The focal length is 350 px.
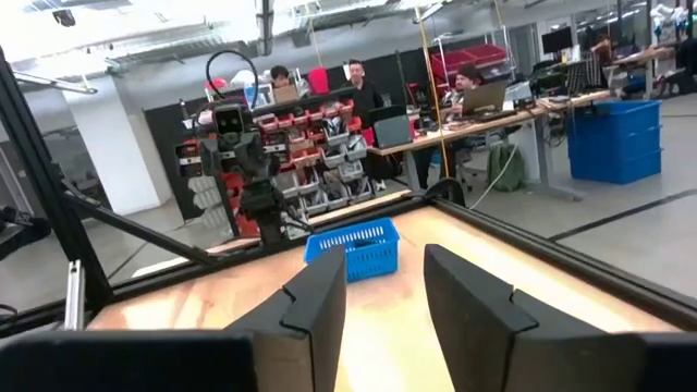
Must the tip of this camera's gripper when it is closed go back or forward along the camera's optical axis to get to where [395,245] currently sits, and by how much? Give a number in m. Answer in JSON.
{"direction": "forward", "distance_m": 0.430}

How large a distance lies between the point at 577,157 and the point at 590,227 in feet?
3.46

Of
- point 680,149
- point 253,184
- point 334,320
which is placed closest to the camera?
point 334,320

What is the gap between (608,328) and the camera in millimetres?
339

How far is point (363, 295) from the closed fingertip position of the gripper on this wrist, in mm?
424

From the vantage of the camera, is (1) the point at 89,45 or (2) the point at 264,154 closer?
(2) the point at 264,154

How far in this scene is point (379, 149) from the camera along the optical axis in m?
2.40

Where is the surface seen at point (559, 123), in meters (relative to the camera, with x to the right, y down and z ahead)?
(1.728, -0.616, 2.878)

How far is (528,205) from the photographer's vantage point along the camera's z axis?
291.9cm

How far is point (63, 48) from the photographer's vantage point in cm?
381.5

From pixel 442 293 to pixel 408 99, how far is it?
16.416 ft

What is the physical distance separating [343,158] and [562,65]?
402.5cm

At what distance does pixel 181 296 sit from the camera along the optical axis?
66.0 centimetres

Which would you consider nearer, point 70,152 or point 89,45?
point 89,45

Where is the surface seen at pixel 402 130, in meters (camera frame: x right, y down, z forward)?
(0.361, -0.465, 2.401)

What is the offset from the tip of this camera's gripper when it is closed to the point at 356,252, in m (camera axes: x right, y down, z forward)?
(0.000, 0.063, 0.428)

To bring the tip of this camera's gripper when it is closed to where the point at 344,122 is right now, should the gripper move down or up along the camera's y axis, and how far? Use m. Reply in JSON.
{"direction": "up", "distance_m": 0.532}

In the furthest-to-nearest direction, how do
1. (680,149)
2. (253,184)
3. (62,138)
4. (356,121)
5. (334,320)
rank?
(62,138)
(680,149)
(356,121)
(253,184)
(334,320)

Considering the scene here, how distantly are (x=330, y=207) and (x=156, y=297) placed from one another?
5.696 feet

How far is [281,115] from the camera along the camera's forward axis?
2308 mm

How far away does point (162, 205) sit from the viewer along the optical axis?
5.03 metres

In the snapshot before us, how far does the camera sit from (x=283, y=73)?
7.616ft

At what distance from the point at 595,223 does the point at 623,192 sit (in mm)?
617

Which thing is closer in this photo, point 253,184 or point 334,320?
point 334,320

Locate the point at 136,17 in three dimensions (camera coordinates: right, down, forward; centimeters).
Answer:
(-235.9, -199.9, 385.8)

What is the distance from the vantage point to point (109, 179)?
4851 mm

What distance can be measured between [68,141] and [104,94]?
2.563 feet
